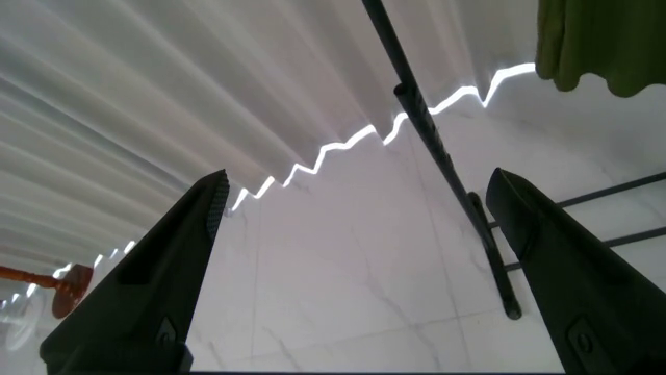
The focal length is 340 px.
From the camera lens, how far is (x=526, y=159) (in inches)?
44.49

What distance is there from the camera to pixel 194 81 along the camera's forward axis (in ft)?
3.849

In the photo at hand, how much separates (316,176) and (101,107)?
0.891 meters

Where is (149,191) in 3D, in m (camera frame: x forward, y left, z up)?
(1.627, 0.890, -0.014)

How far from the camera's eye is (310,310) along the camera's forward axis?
1.297m

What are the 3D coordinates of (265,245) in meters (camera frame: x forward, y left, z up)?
(1.573, 0.311, -0.266)

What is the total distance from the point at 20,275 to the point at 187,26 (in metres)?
2.107

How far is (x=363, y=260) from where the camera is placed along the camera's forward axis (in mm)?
1274

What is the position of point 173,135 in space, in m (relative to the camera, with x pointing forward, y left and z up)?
(1.363, 0.648, 0.213)

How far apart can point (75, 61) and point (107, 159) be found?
0.477m

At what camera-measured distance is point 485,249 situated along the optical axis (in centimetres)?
100.8

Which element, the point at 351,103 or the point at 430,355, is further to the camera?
the point at 351,103

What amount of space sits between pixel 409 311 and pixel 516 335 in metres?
0.312

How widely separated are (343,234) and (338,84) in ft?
1.924

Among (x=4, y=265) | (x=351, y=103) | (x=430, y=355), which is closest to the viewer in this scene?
(x=430, y=355)

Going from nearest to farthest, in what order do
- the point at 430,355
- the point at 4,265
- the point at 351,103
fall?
1. the point at 430,355
2. the point at 351,103
3. the point at 4,265

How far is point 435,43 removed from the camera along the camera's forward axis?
1178mm

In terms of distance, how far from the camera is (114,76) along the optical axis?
1111mm

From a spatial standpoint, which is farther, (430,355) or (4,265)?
(4,265)

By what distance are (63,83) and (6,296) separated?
2375mm

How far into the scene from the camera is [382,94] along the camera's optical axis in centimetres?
134.7

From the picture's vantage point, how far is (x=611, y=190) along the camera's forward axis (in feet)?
3.149
